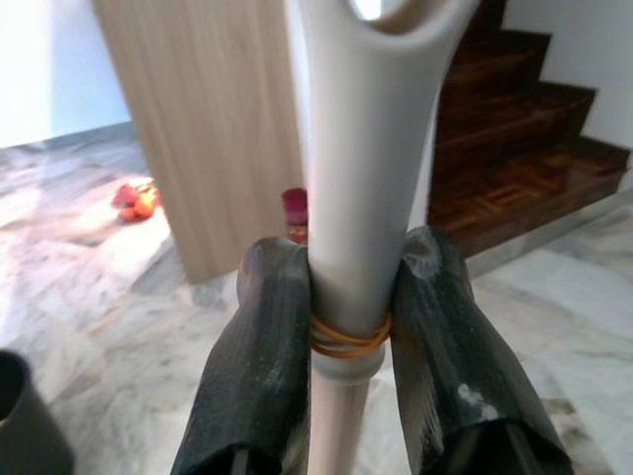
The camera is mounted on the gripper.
1. Note to self: check how much farther the spot at [148, 111] is from the camera than the spot at [390, 190]. (Unit: m)
0.955 m
2. Estimate how far from the lens the spot at [341, 202] is. (Unit: m)
0.071 m
3. Tell me the distance from the camera to the spot at [588, 332]. (Unit: m)
1.046 m
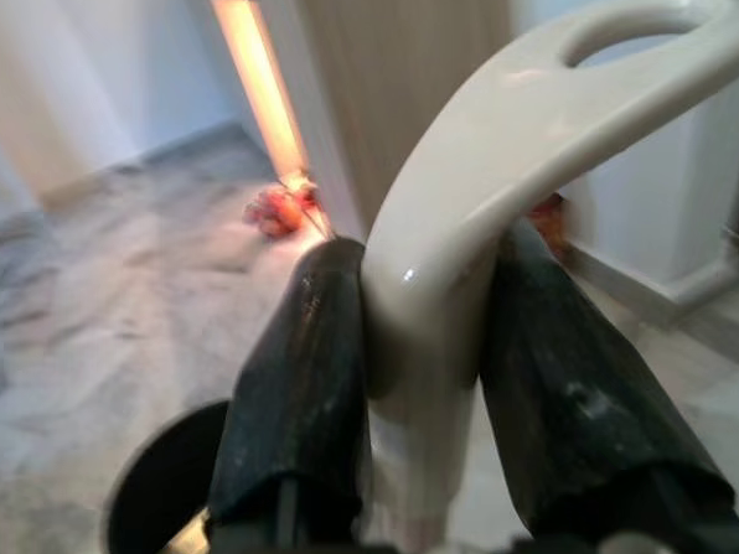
4. Note to self: check how much farther the spot at [444, 13] is from the camera than the spot at [239, 519]. (Unit: m)
0.885 m
5. Estimate how far from the lens the spot at [657, 314] is. (Unit: m)
1.029 m
6. Tell me the distance from the camera to the spot at [386, 43]. (Unit: m)
0.965 m
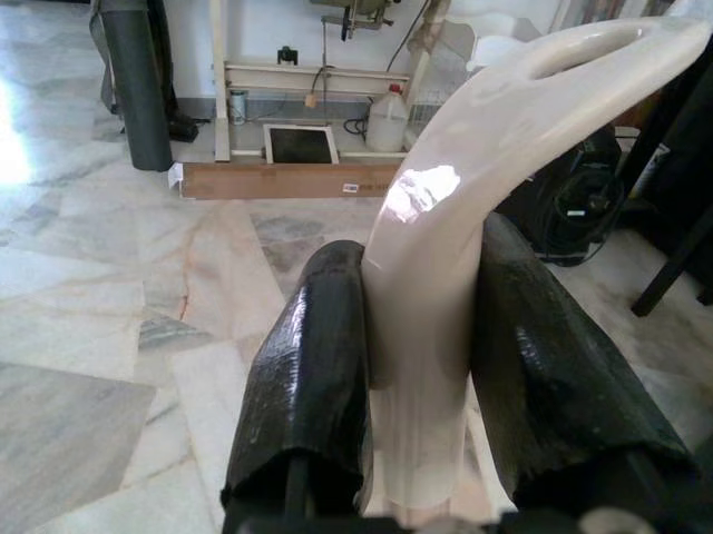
7. Note to self: check how much farther the spot at [97, 344] is from the camera than the spot at [413, 397]. (Unit: m)
0.848 m
8. Estimate how far from the lens the spot at [443, 117] is. (Unit: m)
0.071 m
9. Tell me the distance from the camera to the cream dustpan handle at [446, 279]. (Unit: m)
0.068 m
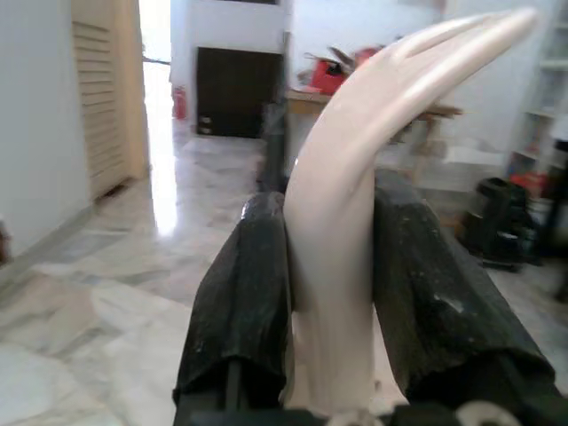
10. Note to self: check how much farther the spot at [119, 340] is from the camera than the dustpan handle at [354, 194]. (Unit: m)
1.023 m
11. Estimate how far from the lens the spot at [19, 379] is. (Unit: m)
0.951 m
12. Tell me the distance from the camera to the spot at [201, 387]. (Unit: m)
0.094 m
